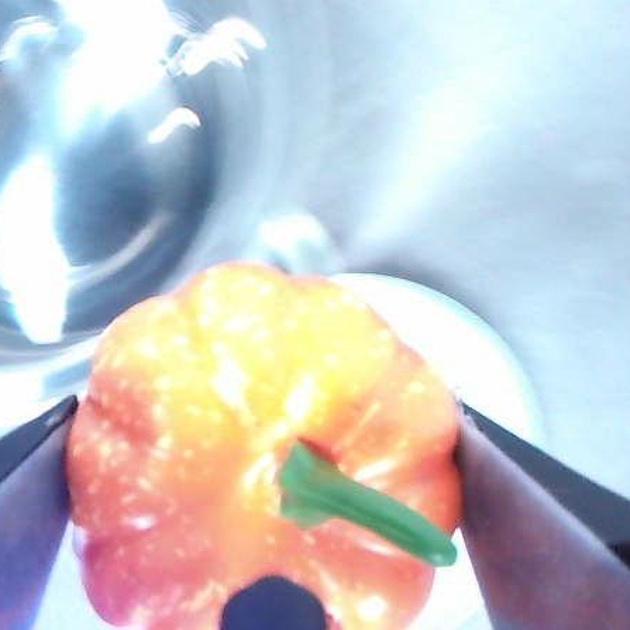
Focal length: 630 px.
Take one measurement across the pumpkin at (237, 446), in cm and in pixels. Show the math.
Real size ~ 7.2 cm
Edges: (69, 446), (451, 446)
Size in pixels = 451 - 69 = 382 px
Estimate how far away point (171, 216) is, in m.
0.344
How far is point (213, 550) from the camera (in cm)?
10.7
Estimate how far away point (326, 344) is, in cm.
11.5
